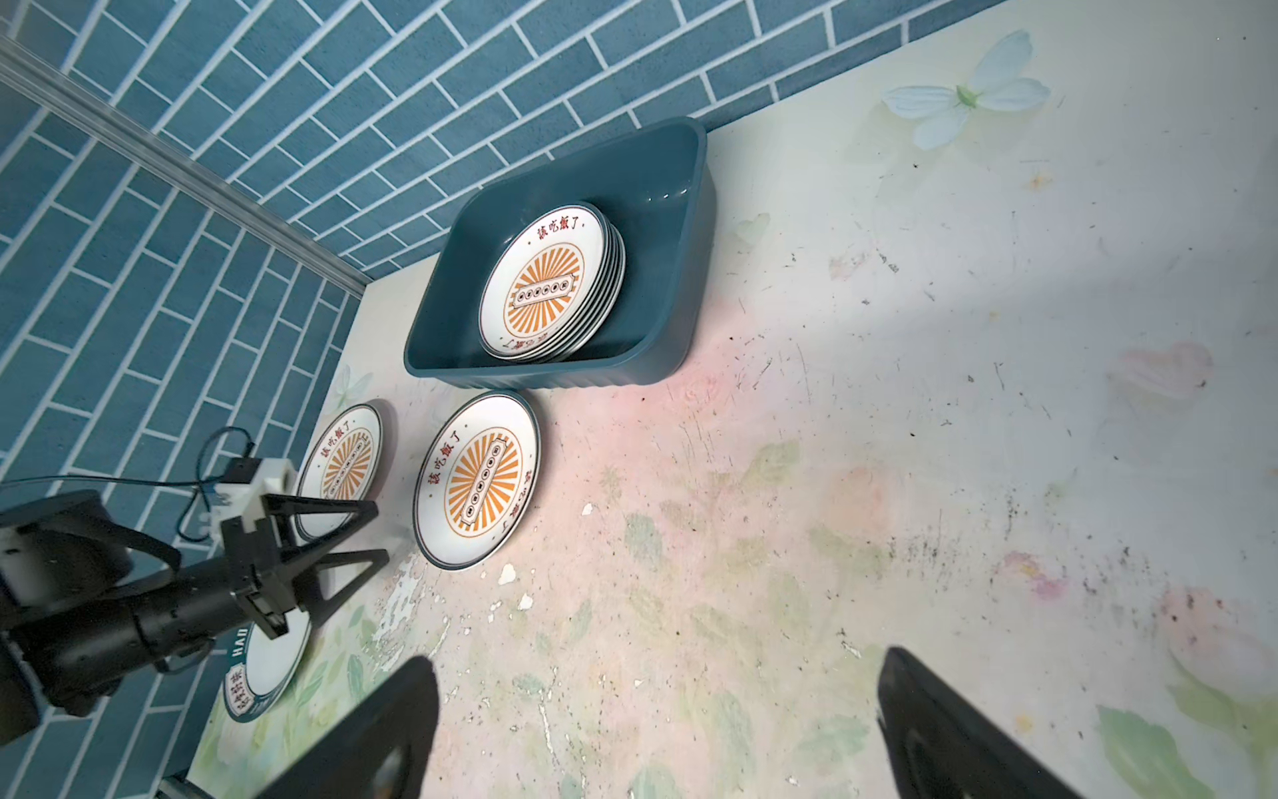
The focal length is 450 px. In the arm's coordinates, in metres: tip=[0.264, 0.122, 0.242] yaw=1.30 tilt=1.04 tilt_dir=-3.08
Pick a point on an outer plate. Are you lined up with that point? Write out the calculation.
Outer plate: at (476, 478)
Going straight down, the gripper lands at: (831, 670)
Gap right in the image ≈ -0.333 m
Gap up in the image ≈ 0.176 m
Image right, in the arm's axes = (cos(yaw), sin(yaw)) = (cos(1.30), sin(1.30)) = (0.267, 0.964)
Image up, in the arm's axes = (-sin(yaw), cos(yaw)) = (-0.964, 0.267)
Move = gap right × image right + gap up × image up = -0.333 × (0.267, 0.964) + 0.176 × (-0.964, 0.267) = (-0.259, -0.274) m
New position = tip + move = (0.264, 0.122) + (-0.259, -0.274) = (0.005, -0.152) m
Distance to move = √((-0.259)² + (-0.274)²) = 0.377 m
Lined up (within 0.02 m)? 0.377 ≥ 0.02, so no
